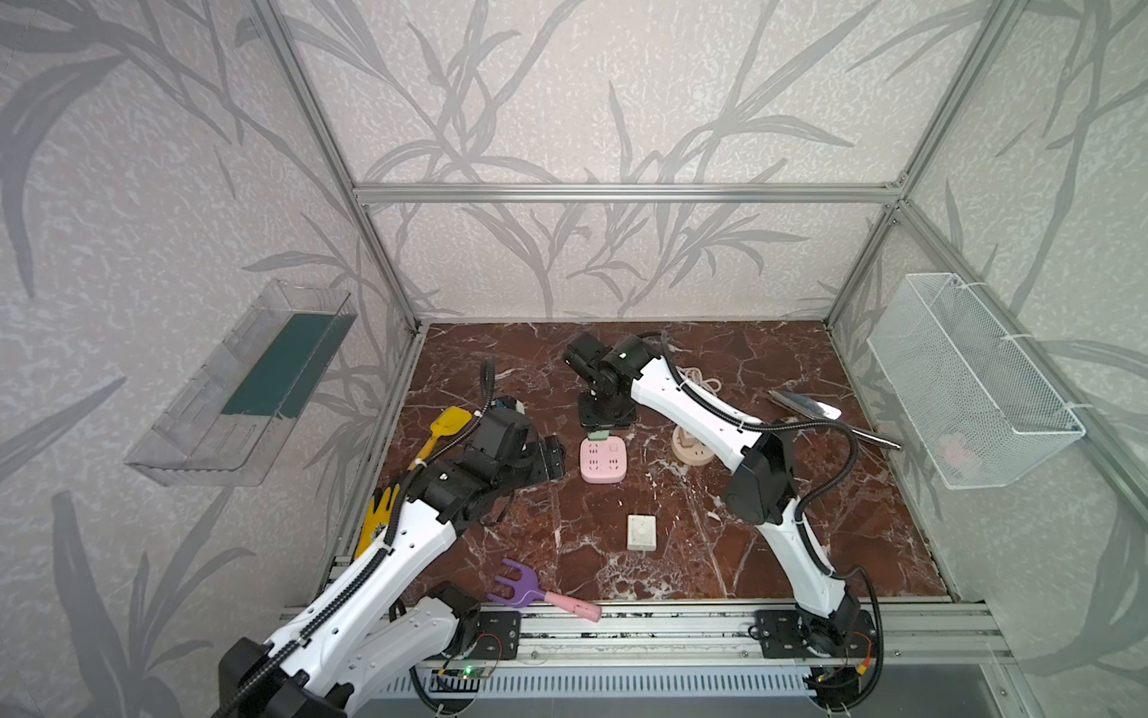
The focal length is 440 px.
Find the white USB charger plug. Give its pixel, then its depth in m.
(641, 531), 0.844 m
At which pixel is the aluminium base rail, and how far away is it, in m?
(913, 636), 0.767 m
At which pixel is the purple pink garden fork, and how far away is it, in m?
(527, 593), 0.780 m
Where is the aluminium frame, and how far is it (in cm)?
(910, 632), 76.9 cm
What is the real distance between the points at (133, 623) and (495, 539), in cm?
48.6
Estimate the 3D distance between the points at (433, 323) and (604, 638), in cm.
91.1
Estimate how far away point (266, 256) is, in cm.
75.0
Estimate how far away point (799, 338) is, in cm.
121.0
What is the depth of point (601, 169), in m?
0.951
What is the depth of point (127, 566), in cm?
53.1
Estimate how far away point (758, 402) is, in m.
1.076
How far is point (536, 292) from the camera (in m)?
1.218
